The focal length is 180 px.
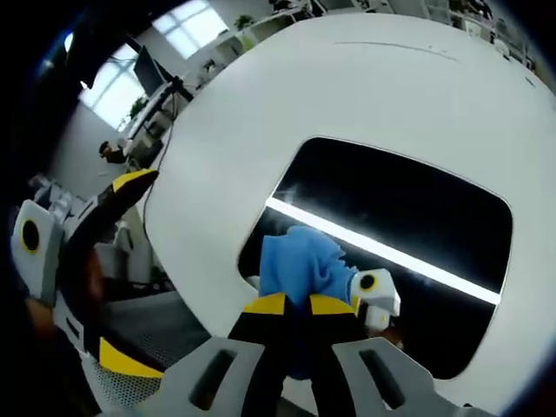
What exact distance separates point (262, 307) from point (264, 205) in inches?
4.17

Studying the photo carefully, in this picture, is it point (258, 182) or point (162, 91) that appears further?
point (162, 91)

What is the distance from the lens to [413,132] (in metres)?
0.144

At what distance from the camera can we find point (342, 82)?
0.703ft

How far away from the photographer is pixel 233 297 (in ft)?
0.518

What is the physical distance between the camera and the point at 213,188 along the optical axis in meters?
0.229

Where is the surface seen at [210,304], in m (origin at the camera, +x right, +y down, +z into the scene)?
(-0.084, 0.098, 0.165)

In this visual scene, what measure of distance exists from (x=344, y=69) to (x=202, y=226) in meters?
0.328

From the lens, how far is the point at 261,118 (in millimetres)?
247

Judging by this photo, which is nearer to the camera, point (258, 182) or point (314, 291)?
point (314, 291)

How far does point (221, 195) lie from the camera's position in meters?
0.216

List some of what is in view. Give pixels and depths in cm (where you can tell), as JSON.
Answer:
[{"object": "mirror", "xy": [417, 216]}, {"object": "cleaning cloth", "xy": [300, 261], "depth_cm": 11.0}]

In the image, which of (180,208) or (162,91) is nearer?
(180,208)

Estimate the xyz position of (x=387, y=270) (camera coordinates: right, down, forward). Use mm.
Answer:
(69, 41, 111)

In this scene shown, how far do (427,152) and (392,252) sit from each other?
10.5cm

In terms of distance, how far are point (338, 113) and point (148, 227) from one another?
0.385 m

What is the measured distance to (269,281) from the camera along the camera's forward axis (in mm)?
122

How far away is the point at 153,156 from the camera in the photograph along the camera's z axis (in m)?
0.419
